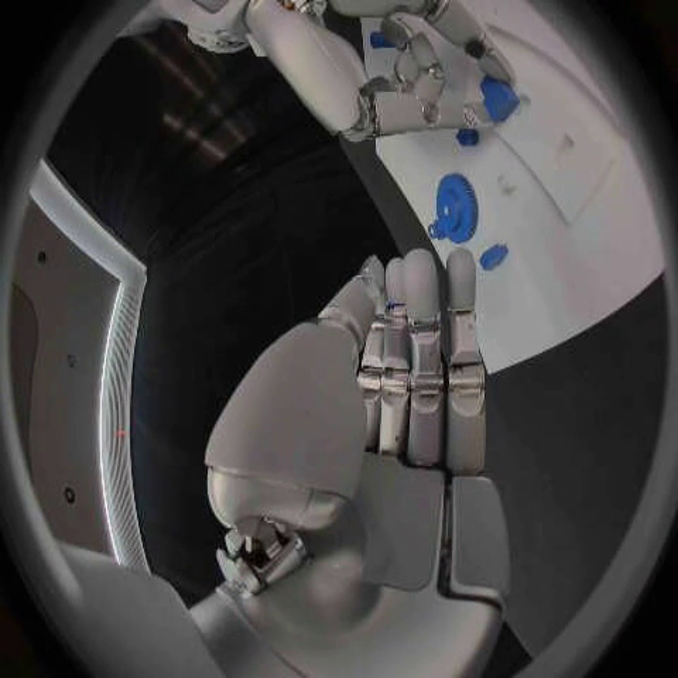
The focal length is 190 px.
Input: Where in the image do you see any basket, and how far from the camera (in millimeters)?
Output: I don't see any basket in this image.
